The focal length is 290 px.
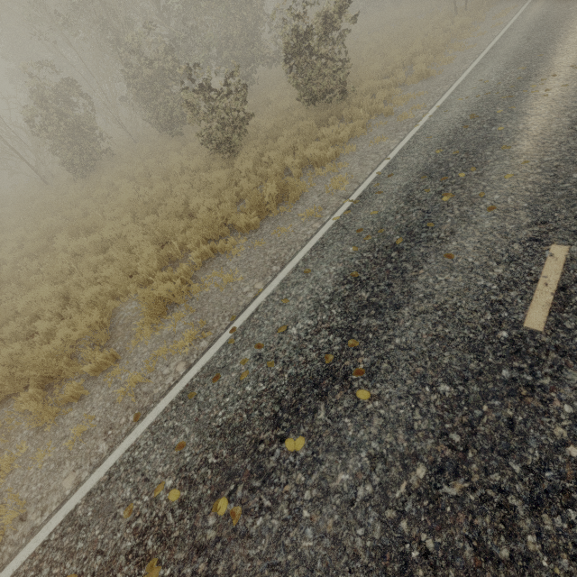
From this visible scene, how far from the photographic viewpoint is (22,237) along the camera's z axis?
475 inches

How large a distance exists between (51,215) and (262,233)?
12016 millimetres

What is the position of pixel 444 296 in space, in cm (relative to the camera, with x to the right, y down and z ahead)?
(210, 10, 389)

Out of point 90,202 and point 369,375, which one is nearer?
point 369,375

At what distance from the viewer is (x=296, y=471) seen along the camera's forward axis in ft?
9.82

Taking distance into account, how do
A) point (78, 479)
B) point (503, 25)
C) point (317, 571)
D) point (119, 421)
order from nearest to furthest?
point (317, 571) < point (78, 479) < point (119, 421) < point (503, 25)

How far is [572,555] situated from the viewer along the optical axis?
2.08 metres

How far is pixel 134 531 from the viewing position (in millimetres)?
3104

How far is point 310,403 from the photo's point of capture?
345 cm

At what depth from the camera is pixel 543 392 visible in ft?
9.18

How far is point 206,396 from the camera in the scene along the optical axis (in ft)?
13.2

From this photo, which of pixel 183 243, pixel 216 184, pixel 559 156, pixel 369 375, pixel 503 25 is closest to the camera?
pixel 369 375

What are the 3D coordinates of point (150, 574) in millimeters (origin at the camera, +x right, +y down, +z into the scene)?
(-1329, 2750, 2771)

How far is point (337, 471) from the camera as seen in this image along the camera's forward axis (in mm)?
2871

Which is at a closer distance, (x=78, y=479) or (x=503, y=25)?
(x=78, y=479)

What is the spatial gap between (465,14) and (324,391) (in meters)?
21.6

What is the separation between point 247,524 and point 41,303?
25.5ft

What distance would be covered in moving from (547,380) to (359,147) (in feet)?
25.3

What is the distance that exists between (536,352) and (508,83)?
8.70m

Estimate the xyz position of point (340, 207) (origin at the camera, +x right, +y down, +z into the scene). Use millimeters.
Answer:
(1150, -1791, 6402)

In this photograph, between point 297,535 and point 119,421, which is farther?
point 119,421

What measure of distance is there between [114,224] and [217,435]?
9.04 metres

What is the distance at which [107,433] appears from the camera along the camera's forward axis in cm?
431
